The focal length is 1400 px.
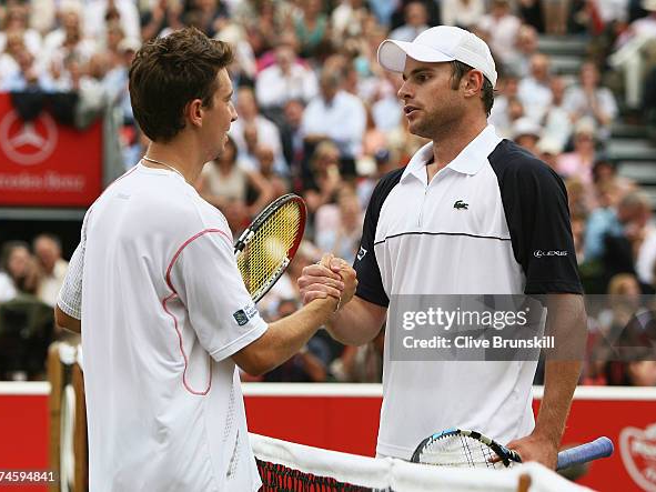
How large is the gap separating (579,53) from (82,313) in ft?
45.6

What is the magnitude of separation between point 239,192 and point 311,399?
4665 millimetres

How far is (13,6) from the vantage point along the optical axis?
14.5 meters

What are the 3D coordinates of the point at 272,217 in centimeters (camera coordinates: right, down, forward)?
(-17, -9, 428)

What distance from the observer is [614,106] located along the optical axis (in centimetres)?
1535

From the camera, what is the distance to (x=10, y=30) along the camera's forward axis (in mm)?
14025

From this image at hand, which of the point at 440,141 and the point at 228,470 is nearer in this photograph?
the point at 228,470

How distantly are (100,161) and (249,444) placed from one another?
919cm

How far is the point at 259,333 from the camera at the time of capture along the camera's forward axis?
3527mm

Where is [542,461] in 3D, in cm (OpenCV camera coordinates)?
(62, 62, 403)

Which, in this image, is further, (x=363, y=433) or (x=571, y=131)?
(x=571, y=131)

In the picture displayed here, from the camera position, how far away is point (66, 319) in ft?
13.0

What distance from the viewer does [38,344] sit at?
9.42 m

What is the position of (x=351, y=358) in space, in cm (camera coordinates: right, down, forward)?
(14, 69, 863)

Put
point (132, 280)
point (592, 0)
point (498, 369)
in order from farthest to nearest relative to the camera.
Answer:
point (592, 0) > point (498, 369) > point (132, 280)

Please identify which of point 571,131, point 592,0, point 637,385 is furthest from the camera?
point 592,0

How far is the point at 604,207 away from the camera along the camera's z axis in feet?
39.4

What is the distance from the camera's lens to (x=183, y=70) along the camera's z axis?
3561 mm

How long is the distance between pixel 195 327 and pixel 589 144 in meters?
10.2

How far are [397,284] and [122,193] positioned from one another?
120 centimetres

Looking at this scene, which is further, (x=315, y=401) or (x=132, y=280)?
(x=315, y=401)

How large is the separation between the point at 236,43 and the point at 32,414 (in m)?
7.34

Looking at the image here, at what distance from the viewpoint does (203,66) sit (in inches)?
141
